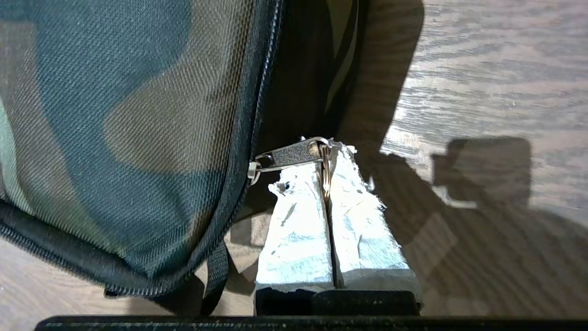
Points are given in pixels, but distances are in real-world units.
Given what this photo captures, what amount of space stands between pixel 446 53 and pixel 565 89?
0.079 metres

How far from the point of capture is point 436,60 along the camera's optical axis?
221mm

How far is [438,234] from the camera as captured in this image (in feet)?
0.736

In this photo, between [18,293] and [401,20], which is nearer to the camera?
[401,20]

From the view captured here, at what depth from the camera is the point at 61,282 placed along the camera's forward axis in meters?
0.372

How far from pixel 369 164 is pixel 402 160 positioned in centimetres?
2.5

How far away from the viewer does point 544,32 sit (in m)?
0.198

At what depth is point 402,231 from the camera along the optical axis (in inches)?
9.13

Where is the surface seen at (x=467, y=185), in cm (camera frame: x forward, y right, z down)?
(21.7, 12.6, 1.3)

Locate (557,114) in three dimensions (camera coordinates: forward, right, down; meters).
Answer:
(0.198, 0.176, -0.036)

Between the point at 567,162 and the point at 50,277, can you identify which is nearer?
the point at 567,162

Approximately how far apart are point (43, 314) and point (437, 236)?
486mm

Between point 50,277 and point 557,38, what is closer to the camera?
point 557,38

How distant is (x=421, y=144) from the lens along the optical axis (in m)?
0.227

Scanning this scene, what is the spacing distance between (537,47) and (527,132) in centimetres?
5.8

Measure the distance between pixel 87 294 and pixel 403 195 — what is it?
381mm

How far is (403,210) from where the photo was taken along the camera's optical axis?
0.760 ft

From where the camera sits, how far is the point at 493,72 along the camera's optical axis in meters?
0.209

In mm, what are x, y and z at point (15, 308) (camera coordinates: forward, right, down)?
(406, -384, 193)

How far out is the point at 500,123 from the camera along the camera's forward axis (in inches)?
8.23

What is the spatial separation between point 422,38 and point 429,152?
0.284 feet
